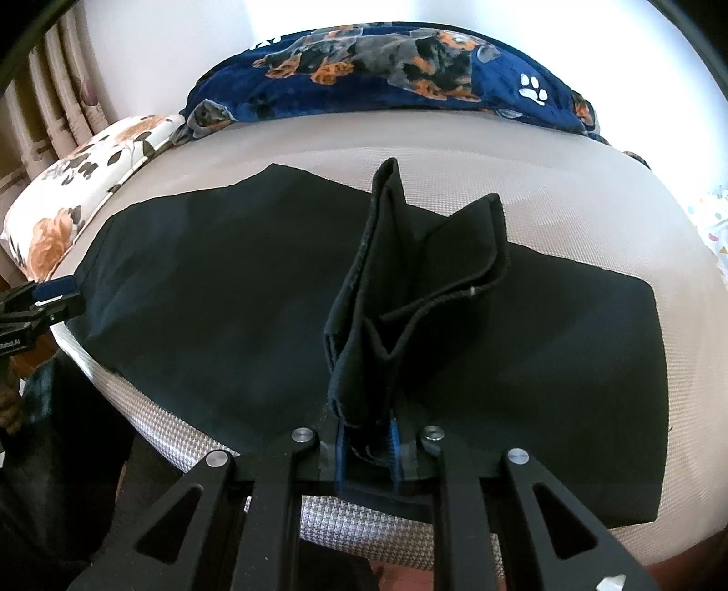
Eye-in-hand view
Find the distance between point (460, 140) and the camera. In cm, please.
29.9 cm
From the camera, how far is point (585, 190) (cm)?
22.9 cm
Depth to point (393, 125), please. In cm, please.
34.4 cm
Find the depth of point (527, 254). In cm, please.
16.8 cm
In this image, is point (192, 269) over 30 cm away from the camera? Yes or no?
no
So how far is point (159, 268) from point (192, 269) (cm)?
4.5 cm
